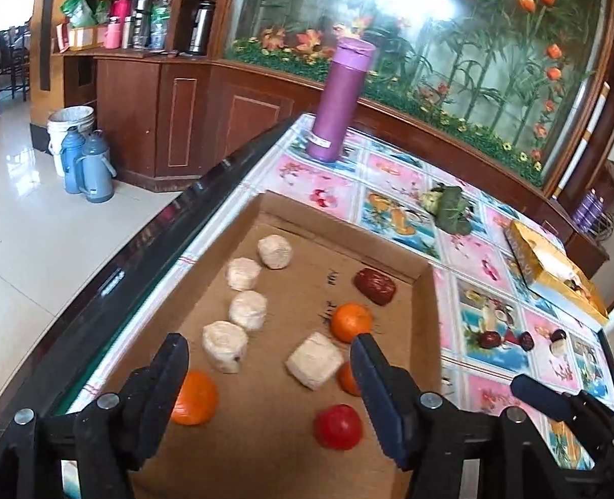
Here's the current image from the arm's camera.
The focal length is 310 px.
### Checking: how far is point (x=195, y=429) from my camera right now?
16.3 cm

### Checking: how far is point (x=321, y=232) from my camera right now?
33.7 cm

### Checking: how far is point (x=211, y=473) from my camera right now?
14.5 cm

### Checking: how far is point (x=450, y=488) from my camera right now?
4.6 cm

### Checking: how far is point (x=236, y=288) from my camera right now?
25.6 cm

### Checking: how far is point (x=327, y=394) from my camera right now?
21.1 cm

